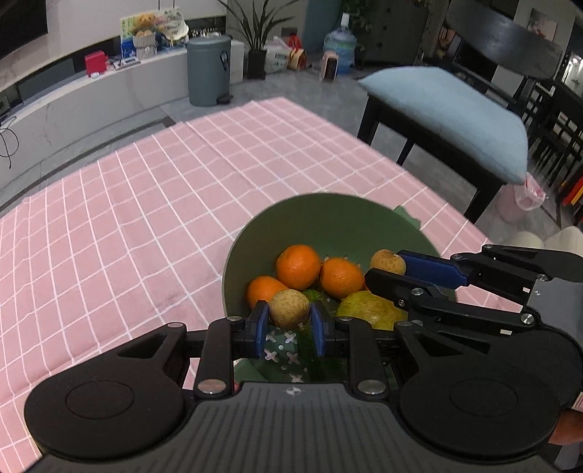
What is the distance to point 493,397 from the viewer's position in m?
0.044

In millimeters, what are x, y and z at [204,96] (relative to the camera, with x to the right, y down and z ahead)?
(-494, -818, 1294)

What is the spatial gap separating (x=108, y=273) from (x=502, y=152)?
683mm

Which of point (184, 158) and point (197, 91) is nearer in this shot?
point (184, 158)

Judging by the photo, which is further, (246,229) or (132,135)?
(132,135)

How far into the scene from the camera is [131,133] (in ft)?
3.738

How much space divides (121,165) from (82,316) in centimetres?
26.0

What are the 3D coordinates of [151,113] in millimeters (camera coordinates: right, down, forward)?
(-802, -736, 1263)

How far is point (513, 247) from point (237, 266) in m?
0.202

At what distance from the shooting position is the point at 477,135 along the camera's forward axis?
1.399 ft

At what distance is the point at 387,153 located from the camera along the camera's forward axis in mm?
1212

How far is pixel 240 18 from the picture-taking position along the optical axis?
1344 millimetres

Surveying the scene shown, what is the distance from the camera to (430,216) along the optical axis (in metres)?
0.375

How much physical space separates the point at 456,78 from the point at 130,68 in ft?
4.937

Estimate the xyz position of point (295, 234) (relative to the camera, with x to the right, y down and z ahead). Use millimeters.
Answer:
(2, -8, 262)

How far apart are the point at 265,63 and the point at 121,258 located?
6.307ft

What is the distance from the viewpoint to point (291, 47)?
1790mm

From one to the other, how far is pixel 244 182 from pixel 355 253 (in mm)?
183

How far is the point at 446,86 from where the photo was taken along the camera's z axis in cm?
54.2

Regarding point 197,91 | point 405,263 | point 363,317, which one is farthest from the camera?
point 197,91

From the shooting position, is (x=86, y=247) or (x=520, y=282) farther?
(x=86, y=247)

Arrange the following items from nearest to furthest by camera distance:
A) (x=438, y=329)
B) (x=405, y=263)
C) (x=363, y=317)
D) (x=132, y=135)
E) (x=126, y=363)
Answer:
(x=126, y=363), (x=438, y=329), (x=405, y=263), (x=363, y=317), (x=132, y=135)

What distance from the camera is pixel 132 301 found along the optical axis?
24.1cm
